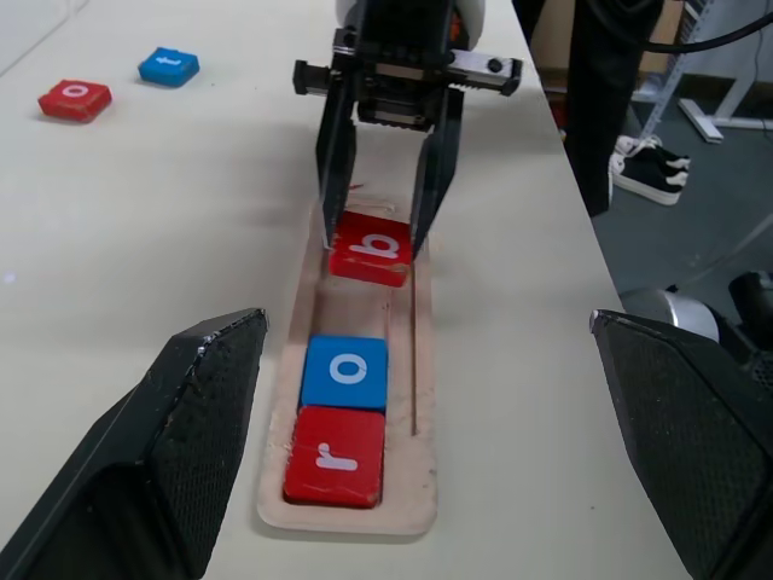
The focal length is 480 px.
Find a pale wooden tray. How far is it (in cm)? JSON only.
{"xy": [333, 305], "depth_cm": 21.0}
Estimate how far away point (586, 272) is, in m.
0.245
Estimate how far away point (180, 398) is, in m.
0.064
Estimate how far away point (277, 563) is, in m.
0.146
